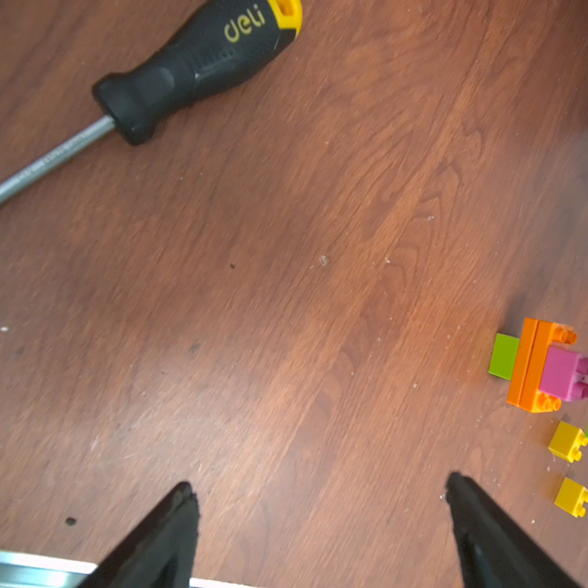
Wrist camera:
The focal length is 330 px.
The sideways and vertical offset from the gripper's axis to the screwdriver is 3.6 cm left and 11.5 cm up.
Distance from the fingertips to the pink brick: 21.7 cm.
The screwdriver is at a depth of 12.5 cm.
